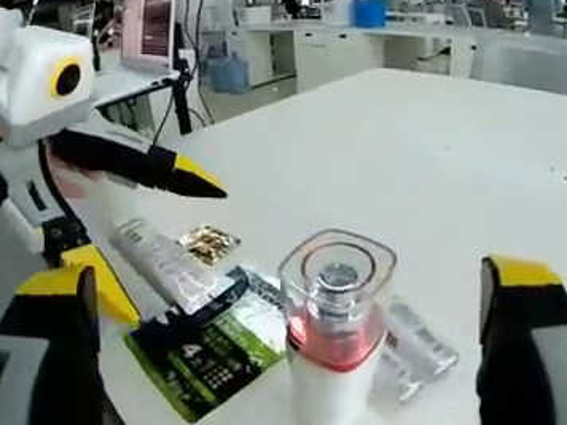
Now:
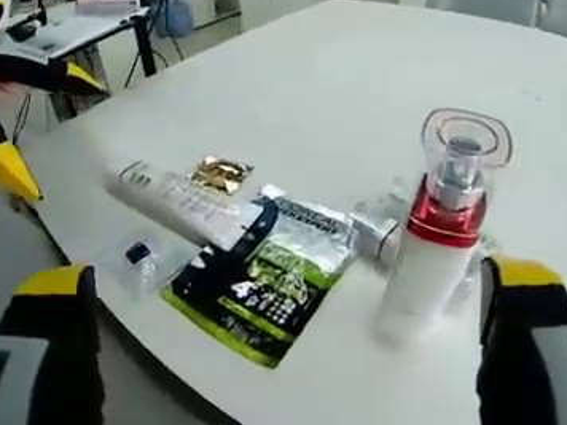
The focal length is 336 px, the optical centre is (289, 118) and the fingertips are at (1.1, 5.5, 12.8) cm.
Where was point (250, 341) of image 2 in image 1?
[182, 396]
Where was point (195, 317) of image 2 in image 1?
[145, 364]
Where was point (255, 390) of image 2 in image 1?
out of view
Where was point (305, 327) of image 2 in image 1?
[232, 396]
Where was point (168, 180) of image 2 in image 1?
[156, 241]
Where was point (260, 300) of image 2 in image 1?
[203, 364]
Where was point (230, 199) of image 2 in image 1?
[208, 268]
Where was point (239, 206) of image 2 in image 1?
[215, 276]
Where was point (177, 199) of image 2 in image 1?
[158, 260]
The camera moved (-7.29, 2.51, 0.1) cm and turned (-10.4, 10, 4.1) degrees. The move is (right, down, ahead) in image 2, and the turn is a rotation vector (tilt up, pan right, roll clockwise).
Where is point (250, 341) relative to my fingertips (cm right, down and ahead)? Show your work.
In image 1: (182, 396)
Lens distortion: too large to triangulate
Depth ≈ 19.8 cm
Right of the camera ≈ -2.7 cm
Down from the camera ≈ 15.7 cm
From the fingertips = (right, down, depth) − fingertips = (-2.7, 15.7, 19.8) − (1.1, 5.5, 12.8) = (-3.8, 10.2, 7.0) cm
Would closing now pinch that exact spot? no
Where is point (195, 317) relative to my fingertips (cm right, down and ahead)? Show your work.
In image 1: (145, 364)
Lens distortion: too large to triangulate
Depth ≈ 21.6 cm
Right of the camera ≈ -7.2 cm
Down from the camera ≈ 15.1 cm
From the fingertips = (right, down, depth) − fingertips = (-7.2, 15.1, 21.6) − (1.1, 5.5, 12.8) = (-8.3, 9.6, 8.8) cm
Would closing now pinch that exact spot? no
